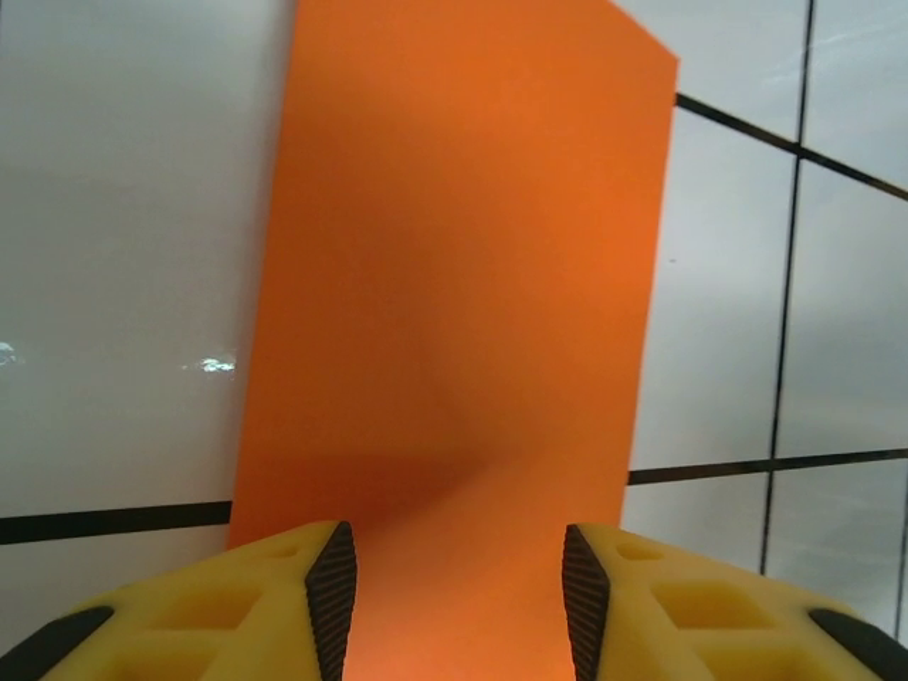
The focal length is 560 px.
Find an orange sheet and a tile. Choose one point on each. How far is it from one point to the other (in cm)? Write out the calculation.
Orange sheet: at (456, 301), depth ≈ 11.5 cm
Tile: at (707, 389), depth ≈ 16.0 cm
Difference in the image plane ≈ 7.5 cm
Depth difference = 16.0 - 11.5 = 4.5 cm
Total distance = √(difference in the image plane² + depth difference²) = √(7.5² + 4.5²) = 8.7 cm
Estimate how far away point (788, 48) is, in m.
0.17
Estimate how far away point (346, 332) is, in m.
0.10
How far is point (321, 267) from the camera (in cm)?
10.1
